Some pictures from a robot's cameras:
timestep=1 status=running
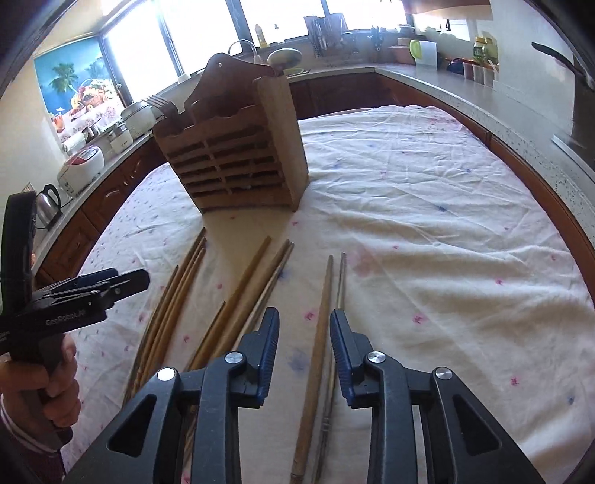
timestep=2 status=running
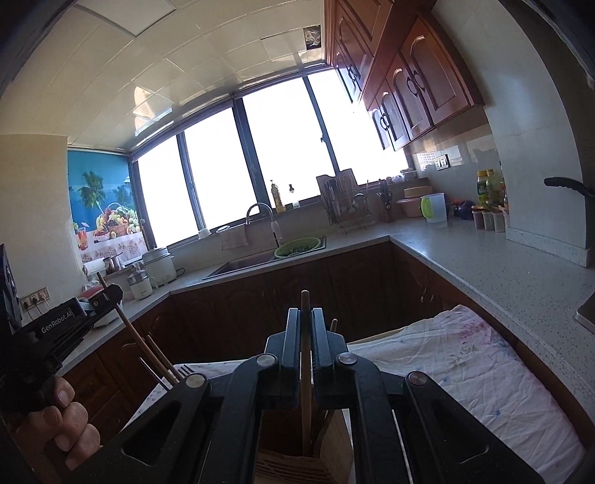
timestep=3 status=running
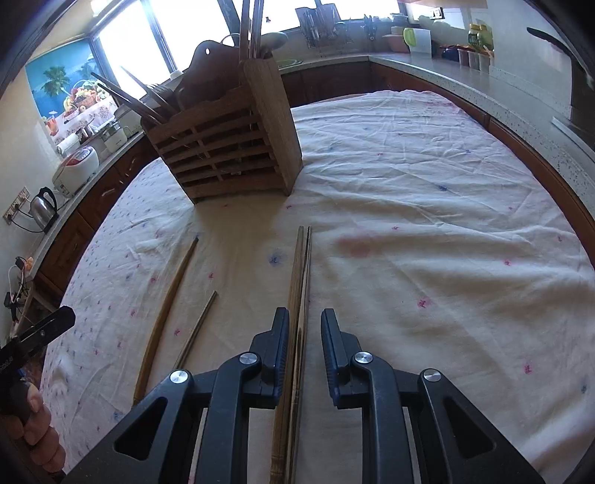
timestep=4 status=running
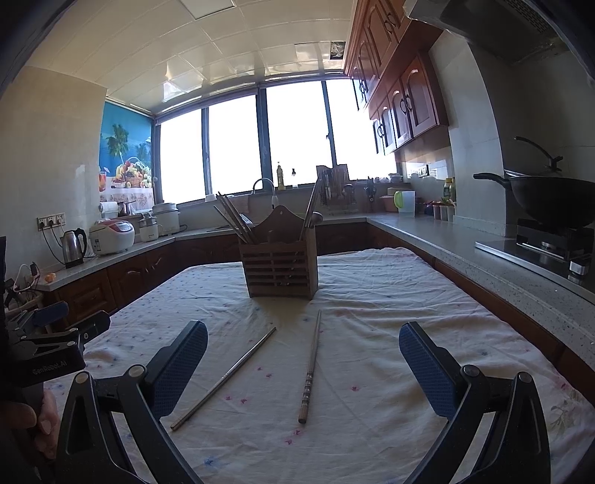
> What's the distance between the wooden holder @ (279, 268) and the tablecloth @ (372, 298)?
18.9 centimeters.
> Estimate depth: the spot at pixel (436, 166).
130.8 centimeters.
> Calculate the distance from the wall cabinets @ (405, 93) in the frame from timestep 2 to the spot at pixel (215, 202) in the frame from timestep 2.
174.7 centimeters.
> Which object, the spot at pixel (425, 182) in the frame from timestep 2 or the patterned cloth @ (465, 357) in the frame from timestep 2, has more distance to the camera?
The spot at pixel (425, 182) in the frame from timestep 2.
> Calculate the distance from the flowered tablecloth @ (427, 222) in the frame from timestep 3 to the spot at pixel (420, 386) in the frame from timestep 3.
13.4 centimeters.
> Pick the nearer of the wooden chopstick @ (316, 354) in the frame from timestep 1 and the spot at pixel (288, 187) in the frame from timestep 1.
The wooden chopstick @ (316, 354) in the frame from timestep 1.
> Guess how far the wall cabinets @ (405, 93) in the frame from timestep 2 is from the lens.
84.6 centimeters.
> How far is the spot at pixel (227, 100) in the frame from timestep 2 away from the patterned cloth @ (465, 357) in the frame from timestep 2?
233.7 centimeters.
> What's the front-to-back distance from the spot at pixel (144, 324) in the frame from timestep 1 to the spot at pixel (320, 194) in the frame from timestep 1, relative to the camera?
6.1 centimeters.
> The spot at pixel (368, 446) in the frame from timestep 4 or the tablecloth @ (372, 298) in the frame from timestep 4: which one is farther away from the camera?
The tablecloth @ (372, 298) in the frame from timestep 4.
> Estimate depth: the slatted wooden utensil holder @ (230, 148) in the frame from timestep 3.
19.4 centimeters.
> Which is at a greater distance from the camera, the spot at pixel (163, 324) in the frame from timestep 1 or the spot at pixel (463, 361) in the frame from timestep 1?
The spot at pixel (163, 324) in the frame from timestep 1.
